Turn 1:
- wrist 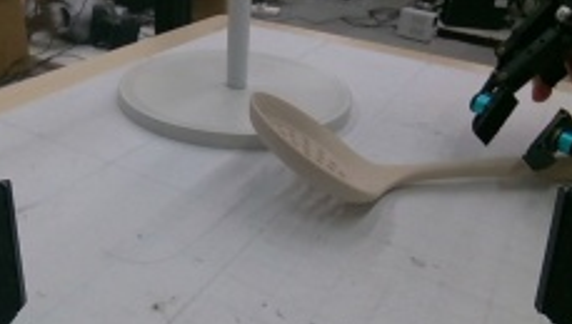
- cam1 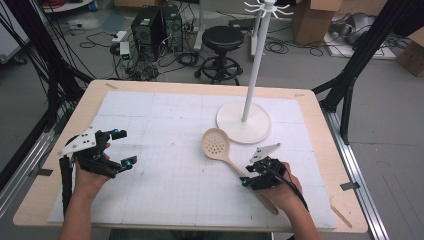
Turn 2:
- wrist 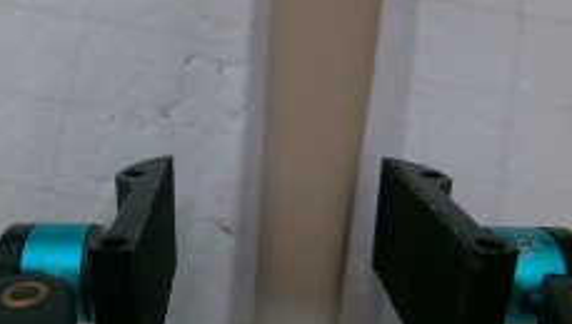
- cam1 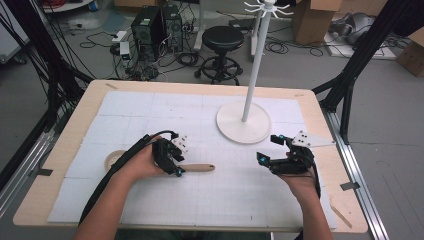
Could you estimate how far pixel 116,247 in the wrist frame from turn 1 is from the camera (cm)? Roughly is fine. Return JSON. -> {"value_cm": 29}
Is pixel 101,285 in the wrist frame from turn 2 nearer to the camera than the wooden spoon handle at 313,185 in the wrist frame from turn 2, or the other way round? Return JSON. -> {"value": "pixel 101,285 in the wrist frame from turn 2"}
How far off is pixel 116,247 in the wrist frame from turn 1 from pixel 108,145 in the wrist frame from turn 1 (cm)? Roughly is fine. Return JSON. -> {"value_cm": 13}
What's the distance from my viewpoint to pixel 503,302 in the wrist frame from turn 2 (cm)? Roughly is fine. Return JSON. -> {"value_cm": 7}
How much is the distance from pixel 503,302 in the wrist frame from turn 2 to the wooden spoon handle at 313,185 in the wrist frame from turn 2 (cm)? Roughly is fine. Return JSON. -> {"value_cm": 4}
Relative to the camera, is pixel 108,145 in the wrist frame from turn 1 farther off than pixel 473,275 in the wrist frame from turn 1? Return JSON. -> {"value": true}
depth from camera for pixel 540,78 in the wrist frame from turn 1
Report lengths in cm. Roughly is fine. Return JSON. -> {"value_cm": 43}
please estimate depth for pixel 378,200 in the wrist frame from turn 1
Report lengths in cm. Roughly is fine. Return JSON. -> {"value_cm": 37}
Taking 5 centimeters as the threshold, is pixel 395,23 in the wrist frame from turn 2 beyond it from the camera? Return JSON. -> {"value": true}
